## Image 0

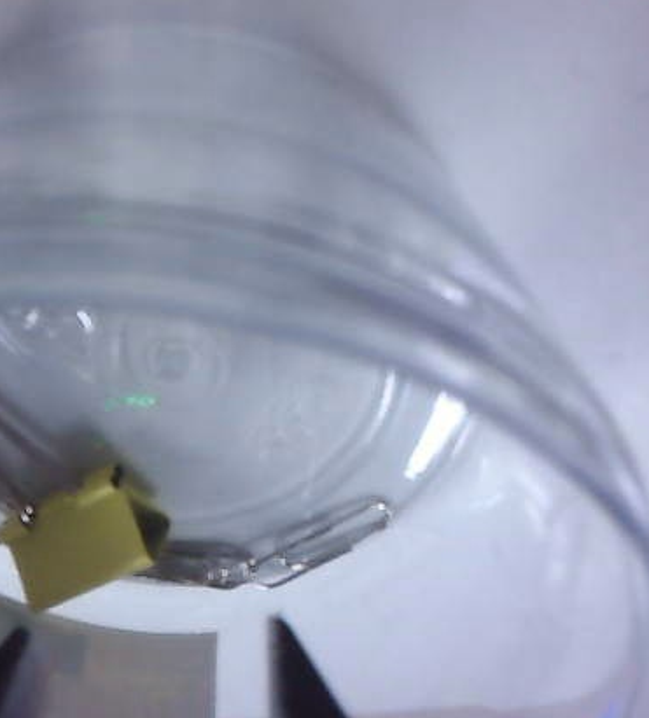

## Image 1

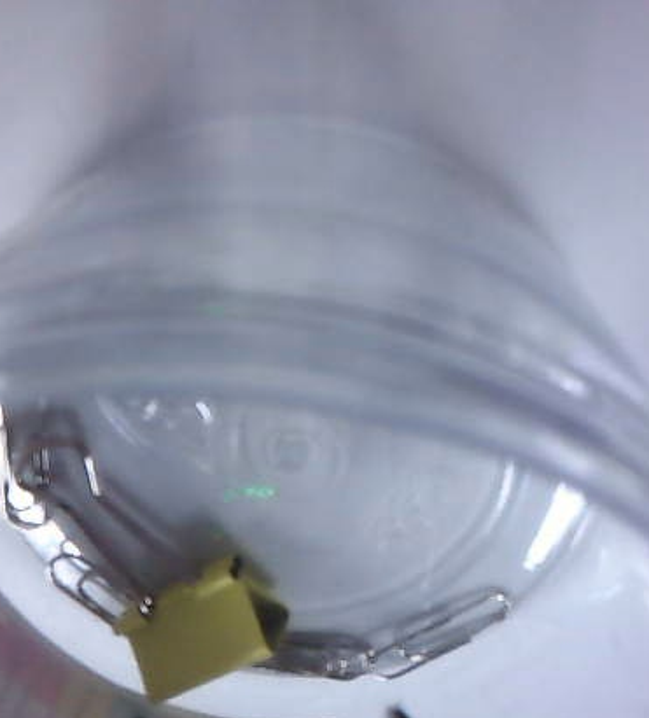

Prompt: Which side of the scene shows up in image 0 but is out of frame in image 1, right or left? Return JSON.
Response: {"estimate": "right"}

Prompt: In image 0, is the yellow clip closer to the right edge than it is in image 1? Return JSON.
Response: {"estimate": "no"}

